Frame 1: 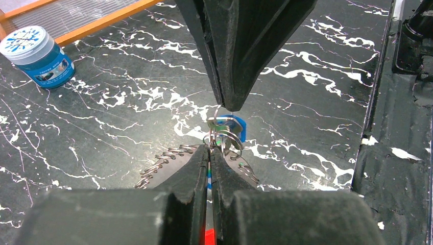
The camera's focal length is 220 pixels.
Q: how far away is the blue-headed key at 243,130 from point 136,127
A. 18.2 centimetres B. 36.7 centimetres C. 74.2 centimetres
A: A. 18.2 centimetres
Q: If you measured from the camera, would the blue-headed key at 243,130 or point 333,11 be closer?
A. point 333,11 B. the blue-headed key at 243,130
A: B. the blue-headed key at 243,130
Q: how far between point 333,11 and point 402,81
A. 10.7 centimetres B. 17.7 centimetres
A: B. 17.7 centimetres
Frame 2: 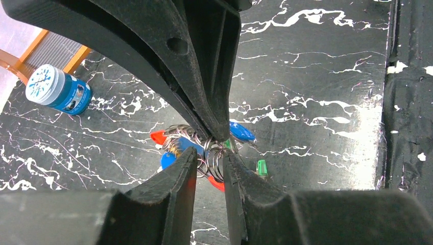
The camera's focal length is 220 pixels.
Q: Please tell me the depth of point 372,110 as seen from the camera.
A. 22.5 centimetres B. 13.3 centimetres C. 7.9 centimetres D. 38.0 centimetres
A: A. 22.5 centimetres
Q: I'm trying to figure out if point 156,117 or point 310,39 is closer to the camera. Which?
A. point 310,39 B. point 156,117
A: A. point 310,39
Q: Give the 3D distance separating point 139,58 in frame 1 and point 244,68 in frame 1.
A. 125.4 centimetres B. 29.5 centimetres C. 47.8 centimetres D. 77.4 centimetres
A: B. 29.5 centimetres
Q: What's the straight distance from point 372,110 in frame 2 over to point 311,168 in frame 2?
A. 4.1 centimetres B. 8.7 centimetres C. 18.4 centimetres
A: B. 8.7 centimetres
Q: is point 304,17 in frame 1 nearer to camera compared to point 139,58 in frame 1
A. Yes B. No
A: A. Yes
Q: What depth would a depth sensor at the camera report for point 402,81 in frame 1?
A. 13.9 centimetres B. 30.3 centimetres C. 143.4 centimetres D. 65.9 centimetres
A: B. 30.3 centimetres
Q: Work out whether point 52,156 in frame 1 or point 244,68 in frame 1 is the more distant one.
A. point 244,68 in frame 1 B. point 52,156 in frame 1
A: B. point 52,156 in frame 1
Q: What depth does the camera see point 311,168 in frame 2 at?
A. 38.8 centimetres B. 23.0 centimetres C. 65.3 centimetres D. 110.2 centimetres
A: B. 23.0 centimetres
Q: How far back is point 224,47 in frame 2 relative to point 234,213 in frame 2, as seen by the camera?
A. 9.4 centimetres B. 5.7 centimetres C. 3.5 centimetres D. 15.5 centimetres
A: B. 5.7 centimetres
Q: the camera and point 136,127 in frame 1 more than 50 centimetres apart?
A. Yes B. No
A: B. No
